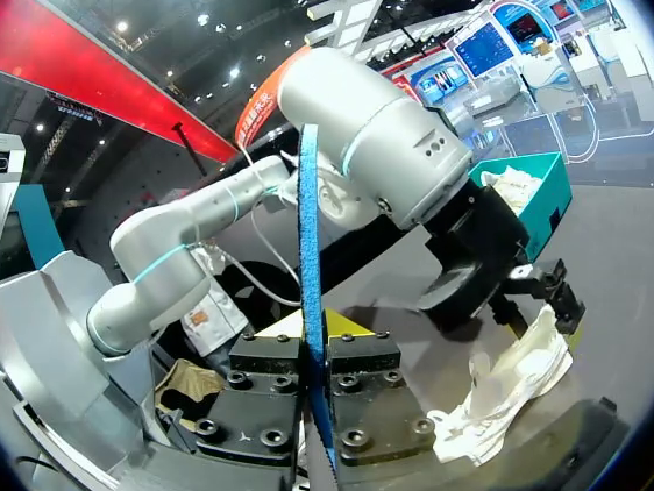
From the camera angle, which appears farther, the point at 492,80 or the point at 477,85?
the point at 477,85

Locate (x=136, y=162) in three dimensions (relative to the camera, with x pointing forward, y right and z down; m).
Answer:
(4.925, -5.138, -2.122)

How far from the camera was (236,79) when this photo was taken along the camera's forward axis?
5.120 metres

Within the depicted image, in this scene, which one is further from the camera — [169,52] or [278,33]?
[278,33]

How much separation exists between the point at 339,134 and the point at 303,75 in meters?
0.074

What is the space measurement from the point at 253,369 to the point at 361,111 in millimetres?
181

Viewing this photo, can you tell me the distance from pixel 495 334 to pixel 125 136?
723.8 centimetres

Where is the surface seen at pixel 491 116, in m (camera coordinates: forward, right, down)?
(4.469, 4.139, -3.014)

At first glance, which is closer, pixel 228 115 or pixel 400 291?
pixel 400 291

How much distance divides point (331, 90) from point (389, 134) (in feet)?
0.214

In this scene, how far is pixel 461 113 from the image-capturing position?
5.198 metres

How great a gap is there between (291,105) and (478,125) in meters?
6.521

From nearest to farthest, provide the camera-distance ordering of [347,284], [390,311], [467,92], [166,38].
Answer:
[390,311] < [347,284] < [166,38] < [467,92]

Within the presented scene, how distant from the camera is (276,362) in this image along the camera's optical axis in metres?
0.079

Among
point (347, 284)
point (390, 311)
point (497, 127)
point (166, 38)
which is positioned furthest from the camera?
point (497, 127)

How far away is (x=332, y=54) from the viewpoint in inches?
7.40

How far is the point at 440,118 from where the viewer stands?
266.0cm

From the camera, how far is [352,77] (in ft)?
0.566

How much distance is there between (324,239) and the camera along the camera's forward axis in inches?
107.27

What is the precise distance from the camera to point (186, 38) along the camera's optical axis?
3.081m

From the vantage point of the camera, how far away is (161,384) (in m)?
1.371

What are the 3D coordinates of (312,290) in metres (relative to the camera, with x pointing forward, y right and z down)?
(0.094, -0.005, 0.017)

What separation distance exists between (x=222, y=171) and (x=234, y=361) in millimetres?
2806
